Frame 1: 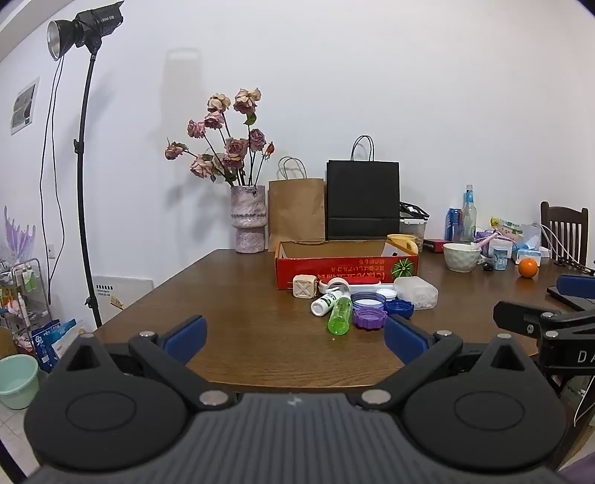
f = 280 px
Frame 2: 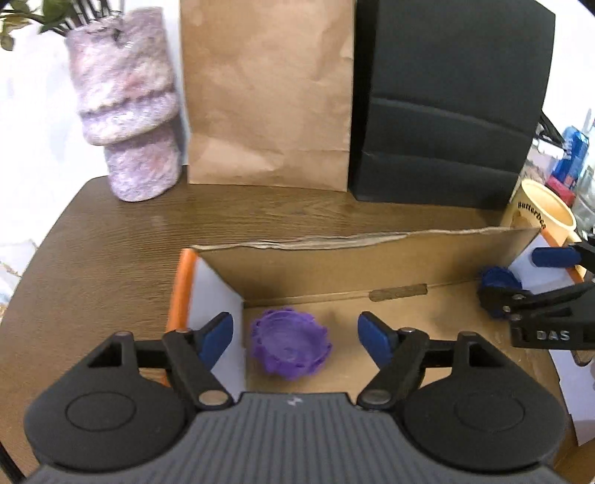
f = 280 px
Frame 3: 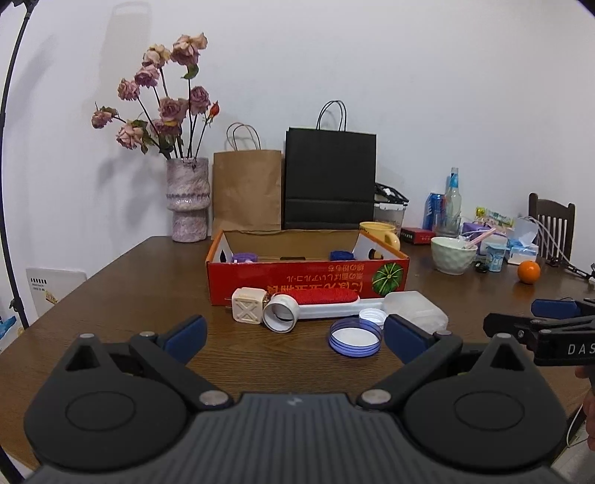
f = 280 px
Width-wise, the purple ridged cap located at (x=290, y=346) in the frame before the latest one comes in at 54 millimetres.
